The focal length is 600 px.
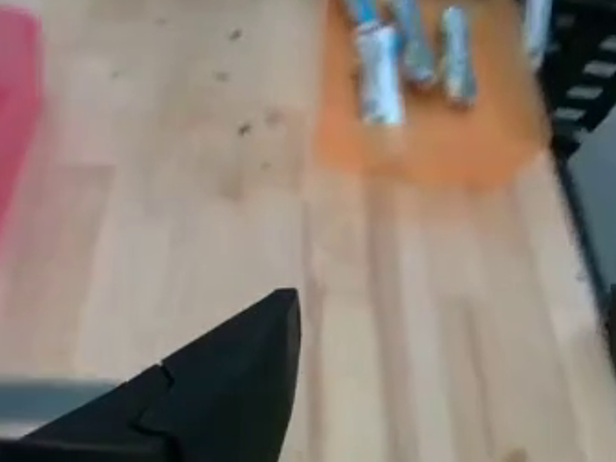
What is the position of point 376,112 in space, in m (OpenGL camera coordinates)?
(0.059, 0.099, -0.491)

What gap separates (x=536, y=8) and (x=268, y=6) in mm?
276

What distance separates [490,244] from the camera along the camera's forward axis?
471 millimetres

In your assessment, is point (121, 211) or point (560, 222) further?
point (560, 222)

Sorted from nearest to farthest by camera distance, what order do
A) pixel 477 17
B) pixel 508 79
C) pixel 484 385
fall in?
pixel 484 385 < pixel 508 79 < pixel 477 17

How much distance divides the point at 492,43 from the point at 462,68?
0.054 metres

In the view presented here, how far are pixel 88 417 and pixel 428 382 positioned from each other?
361mm

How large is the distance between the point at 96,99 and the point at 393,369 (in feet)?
1.011

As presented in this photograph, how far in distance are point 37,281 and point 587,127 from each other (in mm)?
737

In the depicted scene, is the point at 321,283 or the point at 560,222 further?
the point at 560,222

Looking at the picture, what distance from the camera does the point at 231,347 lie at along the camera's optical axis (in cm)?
8.2

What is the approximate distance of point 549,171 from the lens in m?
0.525

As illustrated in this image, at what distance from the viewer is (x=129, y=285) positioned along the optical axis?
1.344ft

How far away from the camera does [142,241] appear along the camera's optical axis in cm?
42.7

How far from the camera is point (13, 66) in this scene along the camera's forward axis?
0.461 metres

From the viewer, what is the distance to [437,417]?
39.0 cm

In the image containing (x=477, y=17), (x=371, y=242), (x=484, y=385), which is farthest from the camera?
(x=477, y=17)

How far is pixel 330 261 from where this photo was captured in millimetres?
441

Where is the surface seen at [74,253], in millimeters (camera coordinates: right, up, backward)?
(-150, -14, -415)

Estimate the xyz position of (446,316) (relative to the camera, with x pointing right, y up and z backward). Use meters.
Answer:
(0.103, -0.063, -0.431)

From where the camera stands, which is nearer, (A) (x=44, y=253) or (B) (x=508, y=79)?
(A) (x=44, y=253)

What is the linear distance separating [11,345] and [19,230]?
0.264ft

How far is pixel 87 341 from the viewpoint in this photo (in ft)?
1.268
